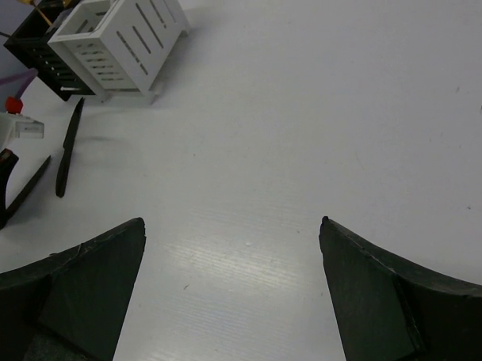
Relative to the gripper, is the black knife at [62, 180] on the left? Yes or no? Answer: Yes
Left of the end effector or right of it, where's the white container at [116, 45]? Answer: Left
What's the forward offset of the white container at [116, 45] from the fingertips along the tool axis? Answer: 349 millimetres
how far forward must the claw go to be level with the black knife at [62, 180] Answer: 237 millimetres
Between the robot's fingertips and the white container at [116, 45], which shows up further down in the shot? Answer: The robot's fingertips
